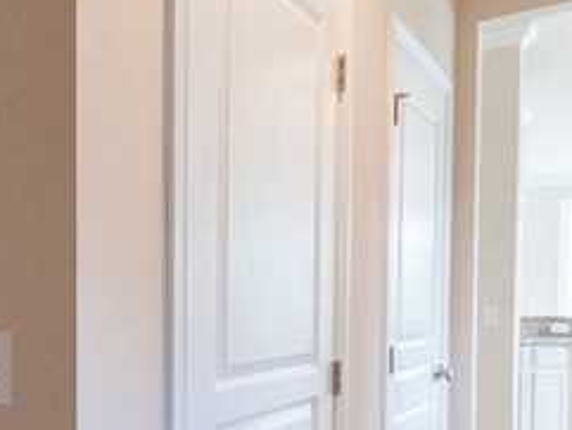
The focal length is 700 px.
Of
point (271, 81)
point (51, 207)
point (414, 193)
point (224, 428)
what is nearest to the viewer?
point (51, 207)

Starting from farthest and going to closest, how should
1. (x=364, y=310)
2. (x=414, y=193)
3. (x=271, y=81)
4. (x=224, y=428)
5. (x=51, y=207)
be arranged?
(x=414, y=193), (x=364, y=310), (x=271, y=81), (x=224, y=428), (x=51, y=207)

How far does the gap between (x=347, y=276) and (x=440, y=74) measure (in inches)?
56.1

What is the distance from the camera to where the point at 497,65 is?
14.3ft

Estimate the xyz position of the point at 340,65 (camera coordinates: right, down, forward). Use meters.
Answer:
(0.12, -0.37, 2.01)

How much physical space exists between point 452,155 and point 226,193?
213cm

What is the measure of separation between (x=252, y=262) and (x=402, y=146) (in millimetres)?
1262

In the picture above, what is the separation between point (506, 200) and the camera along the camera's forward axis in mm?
4310

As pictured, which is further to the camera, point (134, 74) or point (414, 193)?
point (414, 193)

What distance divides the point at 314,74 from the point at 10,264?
1025 millimetres

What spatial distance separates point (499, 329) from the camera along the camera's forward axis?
4249mm

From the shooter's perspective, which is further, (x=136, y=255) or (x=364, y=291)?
(x=364, y=291)

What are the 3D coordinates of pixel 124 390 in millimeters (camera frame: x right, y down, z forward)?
(-251, 276, 1070)

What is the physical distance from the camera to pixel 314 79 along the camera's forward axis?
6.05ft

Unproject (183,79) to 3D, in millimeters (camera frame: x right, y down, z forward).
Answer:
(-183, -232, 1269)

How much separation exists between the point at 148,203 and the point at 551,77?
14.9 ft

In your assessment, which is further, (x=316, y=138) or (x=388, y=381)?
(x=388, y=381)

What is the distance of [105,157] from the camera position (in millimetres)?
1072

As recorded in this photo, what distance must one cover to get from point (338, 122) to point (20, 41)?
41.7 inches

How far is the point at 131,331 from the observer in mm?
1103

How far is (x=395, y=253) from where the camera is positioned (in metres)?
2.49

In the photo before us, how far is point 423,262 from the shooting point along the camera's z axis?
2871 millimetres

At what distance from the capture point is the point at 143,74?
118 cm
